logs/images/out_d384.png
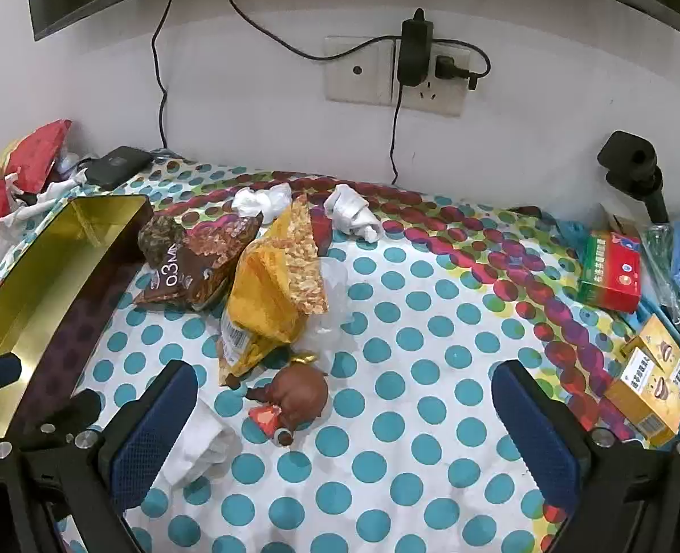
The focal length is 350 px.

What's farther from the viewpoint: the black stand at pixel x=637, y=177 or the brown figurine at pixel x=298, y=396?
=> It would be the black stand.
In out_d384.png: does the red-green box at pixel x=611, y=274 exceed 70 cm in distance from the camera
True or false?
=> false
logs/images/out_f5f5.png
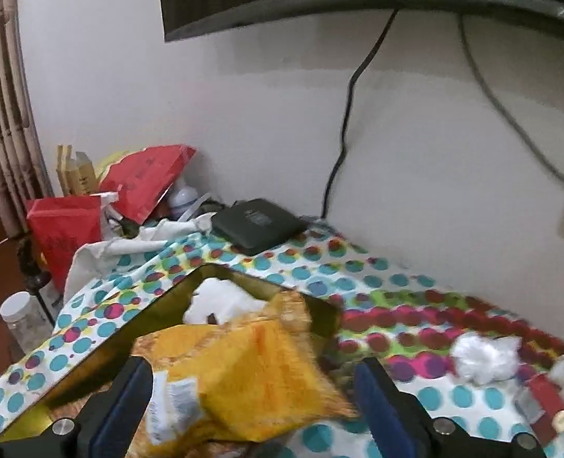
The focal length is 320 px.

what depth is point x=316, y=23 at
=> Roughly 33.8 cm from the viewpoint.
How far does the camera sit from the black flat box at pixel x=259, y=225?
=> It's roughly 44.3 cm from the lens.
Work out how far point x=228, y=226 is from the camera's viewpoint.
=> Roughly 44.6 cm.
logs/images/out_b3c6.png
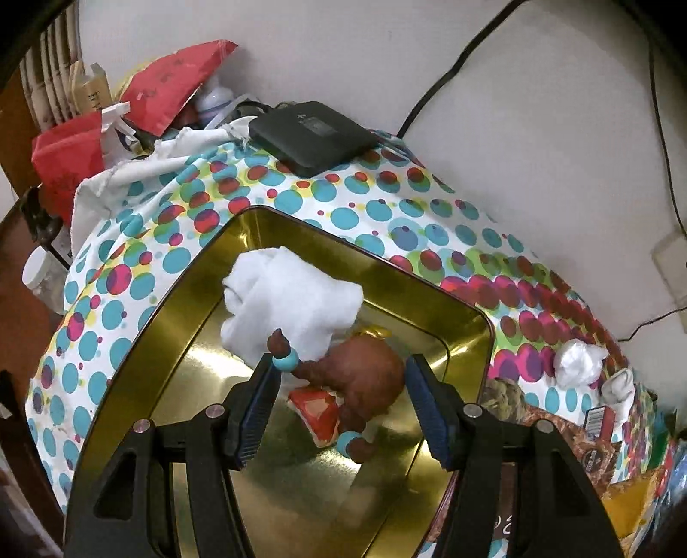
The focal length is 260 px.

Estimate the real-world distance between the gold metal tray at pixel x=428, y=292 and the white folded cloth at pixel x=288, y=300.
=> ~7.0 cm
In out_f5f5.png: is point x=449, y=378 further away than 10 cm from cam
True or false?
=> true
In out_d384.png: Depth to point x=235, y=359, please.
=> Somewhere near 25.5 cm.
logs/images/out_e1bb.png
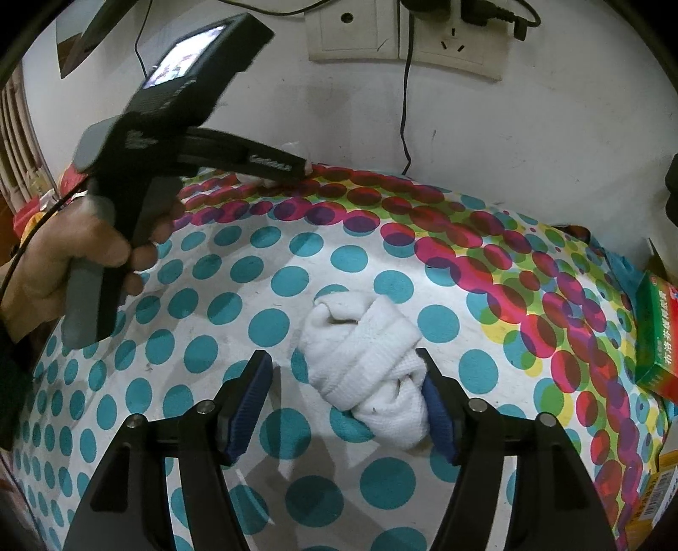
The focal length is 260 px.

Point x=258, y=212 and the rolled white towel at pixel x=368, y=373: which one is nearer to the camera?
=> The rolled white towel at pixel x=368, y=373.
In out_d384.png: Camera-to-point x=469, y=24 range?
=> Close to 28.7 cm.
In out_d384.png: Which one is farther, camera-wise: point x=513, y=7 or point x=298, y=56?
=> Point x=298, y=56, I'd say.
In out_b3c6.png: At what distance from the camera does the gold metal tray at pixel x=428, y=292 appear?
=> Roughly 13.1 cm.
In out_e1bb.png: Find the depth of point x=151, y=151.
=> It's roughly 7.8 cm from the lens.
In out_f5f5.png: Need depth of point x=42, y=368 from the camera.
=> Point x=42, y=368 sits about 24.2 cm away.
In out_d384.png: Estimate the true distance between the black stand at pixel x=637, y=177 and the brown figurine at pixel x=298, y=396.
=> 39.1 cm
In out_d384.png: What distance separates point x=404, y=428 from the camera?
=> The camera is 23.9 cm from point x=404, y=428.
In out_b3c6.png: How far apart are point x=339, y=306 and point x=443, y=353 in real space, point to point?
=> Around 8.4 cm, point to point.
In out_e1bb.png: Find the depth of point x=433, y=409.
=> That's 8.1 cm.
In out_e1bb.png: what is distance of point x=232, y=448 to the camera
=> 6.0 cm.
